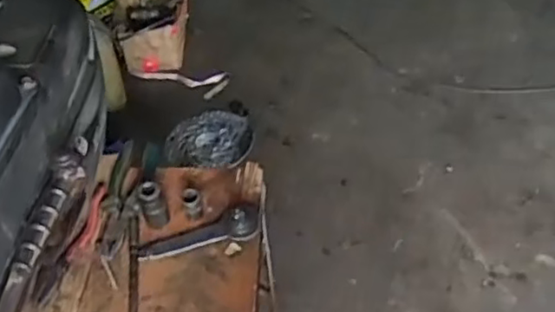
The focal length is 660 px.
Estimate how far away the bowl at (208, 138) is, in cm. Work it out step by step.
Opposite edges: (165, 138), (252, 138)
True size ~ 21.1 cm
Size in pixels = 252 - 165 = 87 px
Distance = focal length * true size / size in pixels = 660 * 21.1 / 87 = 160.1 cm
